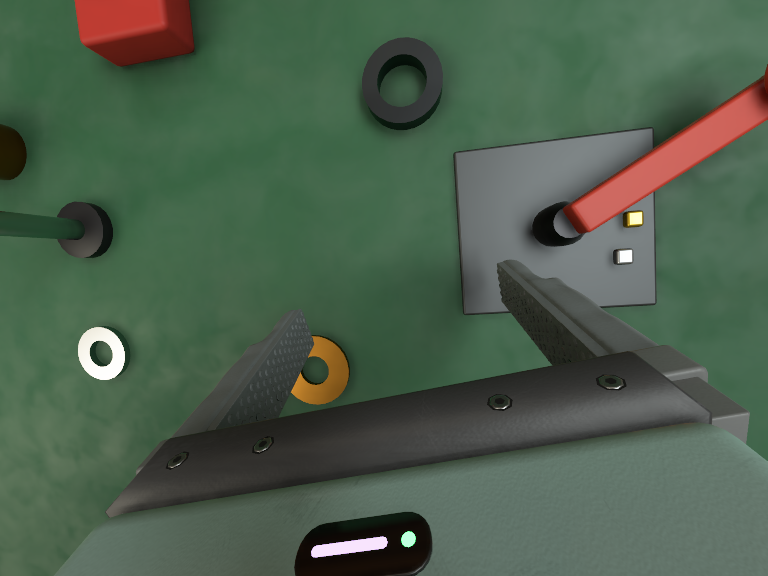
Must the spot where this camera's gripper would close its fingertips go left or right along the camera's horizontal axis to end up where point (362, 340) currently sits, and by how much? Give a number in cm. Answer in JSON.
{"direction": "left", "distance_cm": 2.5}

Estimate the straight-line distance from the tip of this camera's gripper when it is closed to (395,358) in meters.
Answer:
0.066

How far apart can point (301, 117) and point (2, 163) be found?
0.790 feet

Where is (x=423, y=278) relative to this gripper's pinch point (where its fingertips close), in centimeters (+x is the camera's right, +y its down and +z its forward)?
(1.8, -1.7, 4.4)

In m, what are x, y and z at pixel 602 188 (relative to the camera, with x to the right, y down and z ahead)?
(0.114, -0.052, 0.171)

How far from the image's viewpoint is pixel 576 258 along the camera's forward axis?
0.691ft

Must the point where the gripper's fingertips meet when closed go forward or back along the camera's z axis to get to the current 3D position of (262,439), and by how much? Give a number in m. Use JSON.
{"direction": "back", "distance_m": 0.113}

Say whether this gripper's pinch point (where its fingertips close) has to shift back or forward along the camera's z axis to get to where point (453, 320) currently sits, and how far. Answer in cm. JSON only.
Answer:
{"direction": "forward", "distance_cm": 4.4}

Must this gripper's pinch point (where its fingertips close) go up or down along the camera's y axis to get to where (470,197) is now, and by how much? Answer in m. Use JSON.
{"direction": "up", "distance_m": 0.070}

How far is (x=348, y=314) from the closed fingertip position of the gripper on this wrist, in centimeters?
6.5

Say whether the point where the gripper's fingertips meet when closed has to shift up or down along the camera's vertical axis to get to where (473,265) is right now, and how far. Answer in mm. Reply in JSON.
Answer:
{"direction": "up", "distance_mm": 25}

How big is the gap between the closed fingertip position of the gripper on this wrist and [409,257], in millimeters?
55

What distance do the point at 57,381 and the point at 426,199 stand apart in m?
0.346

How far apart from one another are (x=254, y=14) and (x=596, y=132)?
0.245m

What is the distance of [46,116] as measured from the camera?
261 mm

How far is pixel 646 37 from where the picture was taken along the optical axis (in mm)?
198

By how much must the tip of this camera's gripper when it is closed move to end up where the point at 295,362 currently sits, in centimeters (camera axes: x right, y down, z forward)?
(-5.3, 2.7, -2.2)

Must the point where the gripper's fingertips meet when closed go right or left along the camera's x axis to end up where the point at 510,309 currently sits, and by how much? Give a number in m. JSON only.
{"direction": "right", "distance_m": 0.055}

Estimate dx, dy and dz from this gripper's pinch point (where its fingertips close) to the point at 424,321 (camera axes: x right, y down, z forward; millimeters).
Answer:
(19, 14, 47)

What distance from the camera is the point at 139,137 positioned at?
9.88 inches
